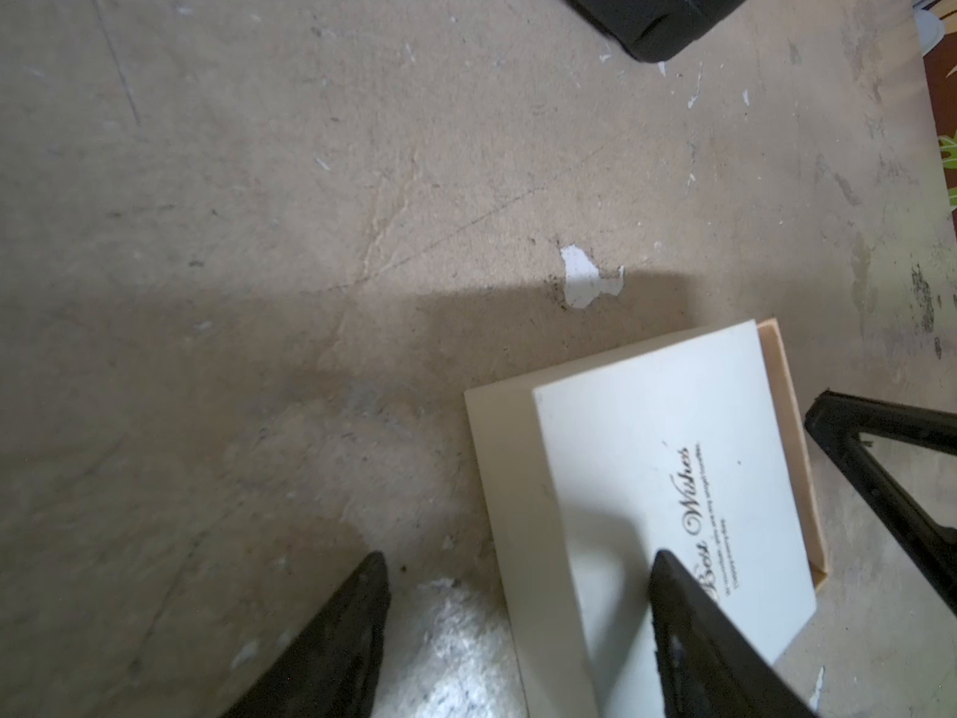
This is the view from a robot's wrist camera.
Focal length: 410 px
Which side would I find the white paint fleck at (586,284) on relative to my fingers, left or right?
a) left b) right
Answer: b) right
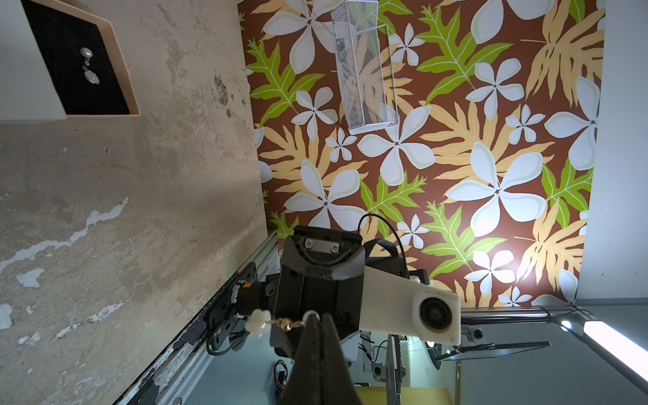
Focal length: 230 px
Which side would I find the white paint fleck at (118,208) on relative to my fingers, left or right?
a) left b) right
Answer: a) left
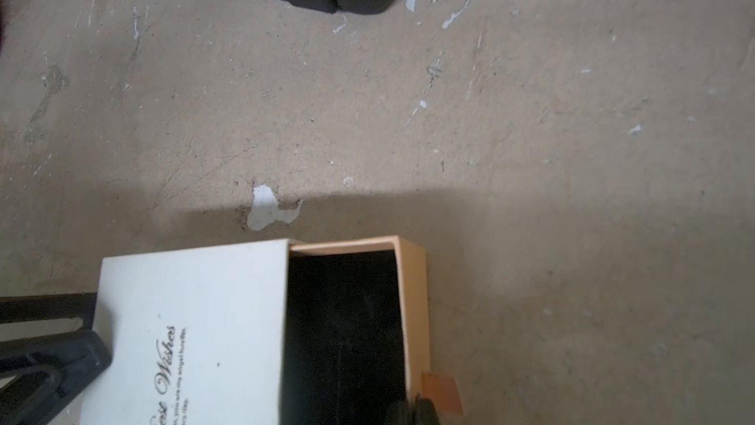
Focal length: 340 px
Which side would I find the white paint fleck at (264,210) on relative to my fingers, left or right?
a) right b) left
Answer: b) left
